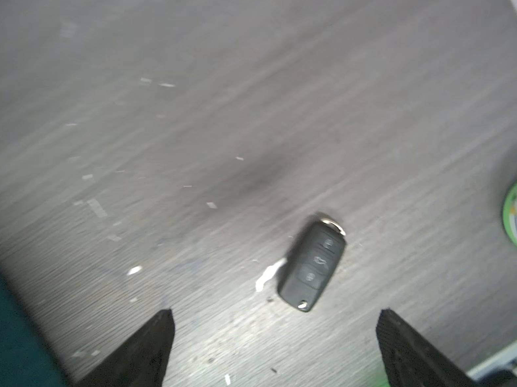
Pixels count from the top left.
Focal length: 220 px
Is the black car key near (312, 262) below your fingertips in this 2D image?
no

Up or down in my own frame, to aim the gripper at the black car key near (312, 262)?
down

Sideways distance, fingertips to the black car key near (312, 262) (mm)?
right: 21

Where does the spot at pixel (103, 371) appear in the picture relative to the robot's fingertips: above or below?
below

